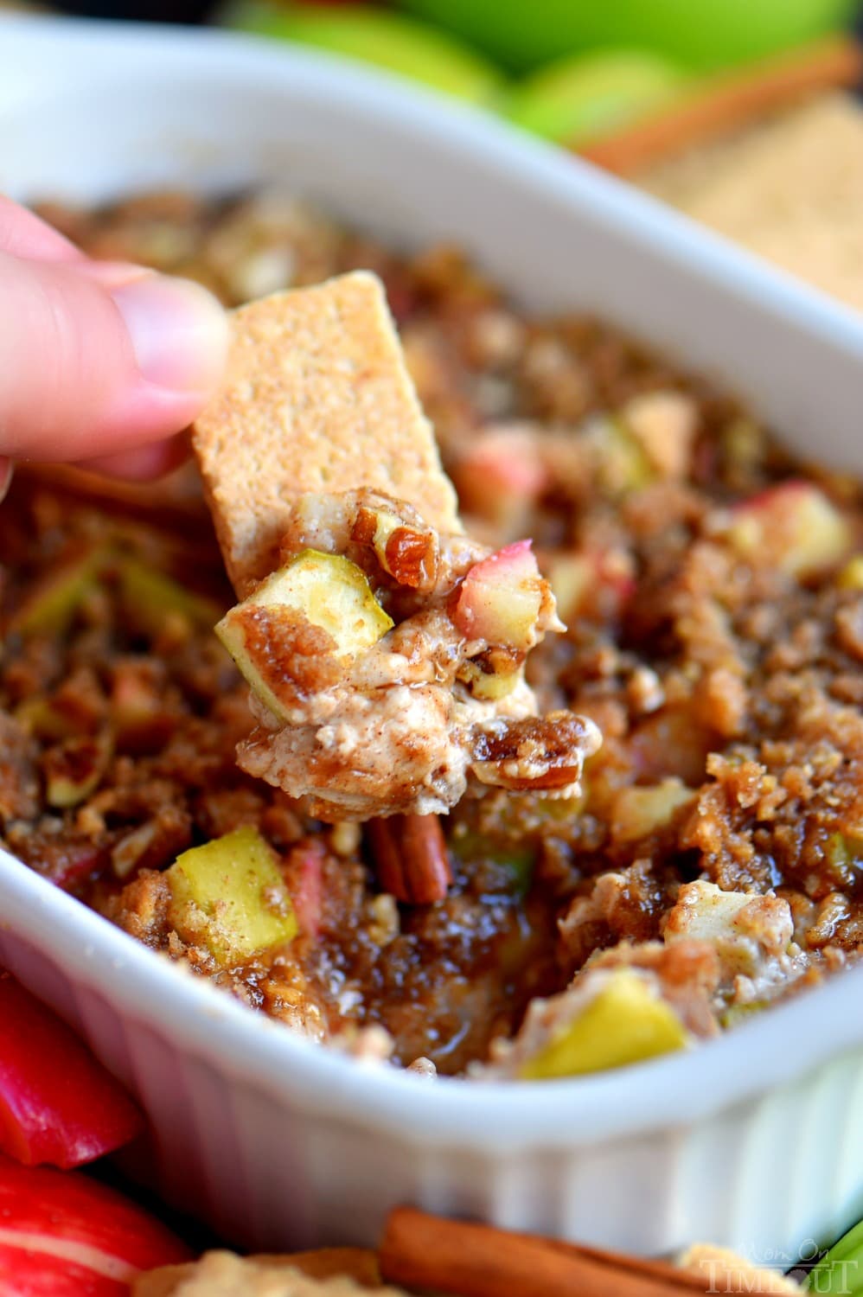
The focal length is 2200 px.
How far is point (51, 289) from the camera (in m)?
0.278
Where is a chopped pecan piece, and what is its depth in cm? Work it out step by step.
Position in the image: (535, 751)
Edges: (473, 760), (600, 741)
Apparent size = √((600 − 473)² + (760 − 741)²) = 128 px
True size ≈ 1.6 cm
Distance from the camera = focal length × true size ÷ apparent size = 2200 × 1.6 ÷ 128 = 27.5 cm
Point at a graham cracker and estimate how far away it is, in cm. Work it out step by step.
Position in the image: (314, 419)
Edges: (233, 585), (379, 282)
Apparent size = √((379 − 233)² + (585 − 282)²) = 336 px
True size ≈ 4.4 cm
Distance from the camera = focal length × true size ÷ apparent size = 2200 × 4.4 ÷ 336 = 28.8 cm
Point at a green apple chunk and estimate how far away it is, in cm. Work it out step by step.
Position in the image: (314, 606)
Edges: (236, 661), (365, 578)
Apparent size = √((365 − 236)² + (661 − 578)²) = 153 px
True size ≈ 1.8 cm
Distance from the camera = focal length × true size ÷ apparent size = 2200 × 1.8 ÷ 153 = 25.9 cm
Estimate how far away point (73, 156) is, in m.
0.386
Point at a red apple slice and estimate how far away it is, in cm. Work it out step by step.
Position in the image: (790, 529)
Edges: (731, 523), (853, 536)
Apparent size = √((853 − 731)² + (536 − 523)²) = 123 px
True size ≈ 1.8 cm
Distance from the camera = focal length × true size ÷ apparent size = 2200 × 1.8 ÷ 123 = 32.2 cm
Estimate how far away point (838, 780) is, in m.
0.287
